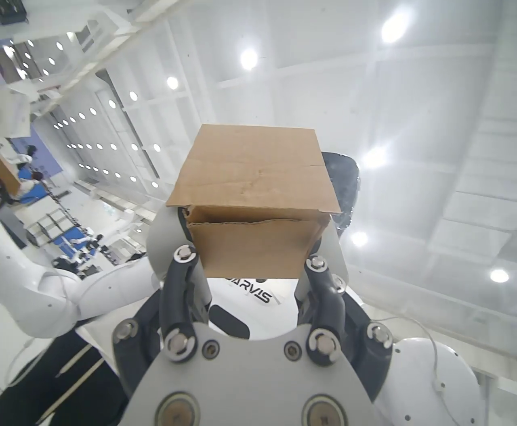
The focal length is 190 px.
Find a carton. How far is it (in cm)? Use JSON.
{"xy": [251, 214], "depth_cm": 9.6}
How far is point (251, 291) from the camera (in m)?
0.256
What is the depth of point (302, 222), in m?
0.098
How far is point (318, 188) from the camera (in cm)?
10.1
